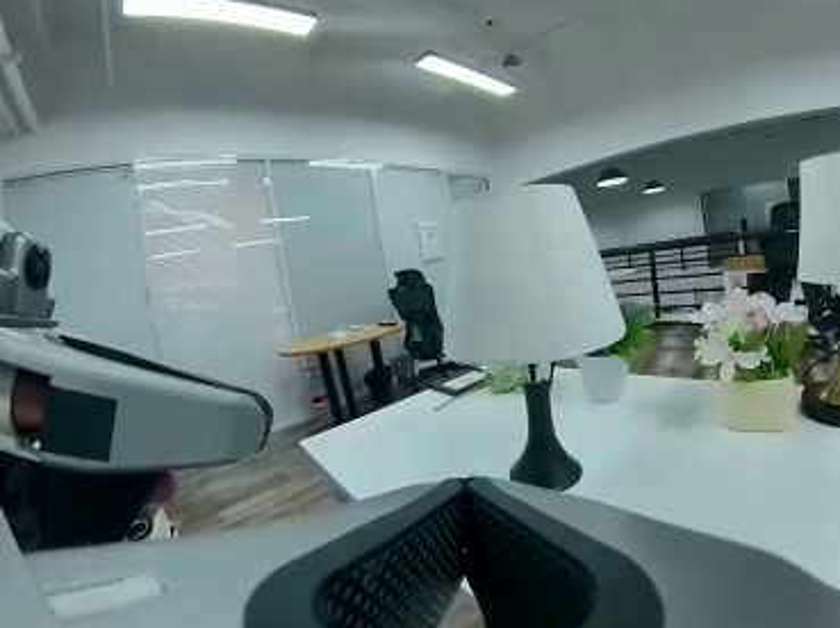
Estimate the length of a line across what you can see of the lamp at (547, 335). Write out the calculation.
Real size: about 16.9 cm
Edge pixels: (447, 330), (615, 340)
Apparent size = sqrt((615 - 447)^2 + (340 - 330)^2) = 168 px
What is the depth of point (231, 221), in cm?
241.3
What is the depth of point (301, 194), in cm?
283.7
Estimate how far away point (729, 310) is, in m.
0.429
